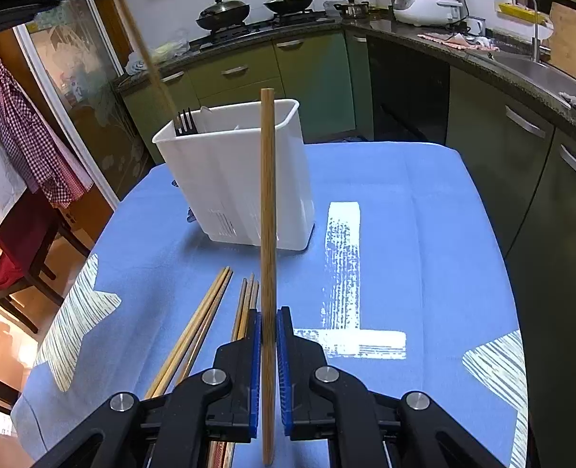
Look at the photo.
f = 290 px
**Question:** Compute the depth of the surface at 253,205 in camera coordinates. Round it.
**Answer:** Approximately 30 centimeters.

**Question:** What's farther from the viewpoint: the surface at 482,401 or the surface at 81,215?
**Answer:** That would be the surface at 81,215.

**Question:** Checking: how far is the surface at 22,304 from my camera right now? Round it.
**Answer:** Estimated at 140 centimeters.

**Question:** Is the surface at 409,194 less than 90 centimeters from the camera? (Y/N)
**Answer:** Y

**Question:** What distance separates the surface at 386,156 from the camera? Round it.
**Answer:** Depth: 44 centimeters.

